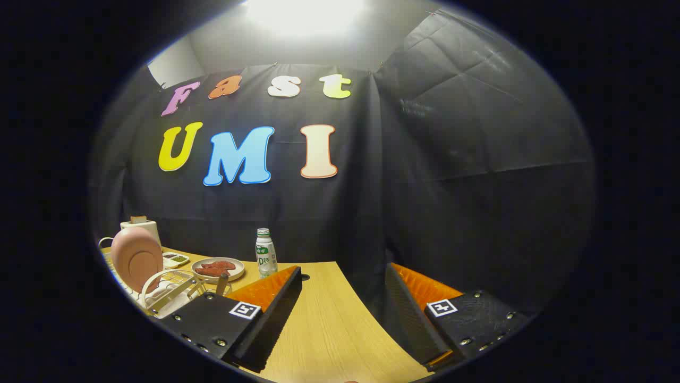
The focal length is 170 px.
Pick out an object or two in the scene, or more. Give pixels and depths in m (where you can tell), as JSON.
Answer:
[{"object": "brownish handle", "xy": [221, 283]}, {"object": "wooden table", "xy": [329, 324], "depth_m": 0.227}, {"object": "small bottle", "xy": [265, 253], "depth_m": 0.418}, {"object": "small divided dish", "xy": [176, 259]}, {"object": "white wire dish rack", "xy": [169, 290]}, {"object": "pink plate", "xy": [137, 258]}]

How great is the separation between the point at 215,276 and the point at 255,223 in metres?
0.321

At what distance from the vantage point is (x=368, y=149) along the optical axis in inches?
31.85

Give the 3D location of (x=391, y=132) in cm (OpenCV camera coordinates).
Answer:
(21.8, -35.5, 74.7)

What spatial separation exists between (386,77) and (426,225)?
0.916 meters

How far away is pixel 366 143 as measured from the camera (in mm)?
815

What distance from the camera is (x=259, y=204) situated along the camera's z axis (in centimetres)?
66.0

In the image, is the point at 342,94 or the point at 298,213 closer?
the point at 298,213

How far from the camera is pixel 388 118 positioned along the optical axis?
0.761m

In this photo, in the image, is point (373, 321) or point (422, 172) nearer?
point (373, 321)

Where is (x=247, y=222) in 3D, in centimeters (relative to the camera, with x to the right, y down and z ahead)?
(-40.1, 11.1, 63.1)

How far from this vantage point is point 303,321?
233 mm

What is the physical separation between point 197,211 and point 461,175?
1.020 m

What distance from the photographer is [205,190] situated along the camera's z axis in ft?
1.942

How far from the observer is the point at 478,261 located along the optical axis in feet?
1.162

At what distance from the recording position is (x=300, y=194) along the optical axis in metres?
0.718

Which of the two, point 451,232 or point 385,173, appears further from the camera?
point 385,173

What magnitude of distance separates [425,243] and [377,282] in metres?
0.352
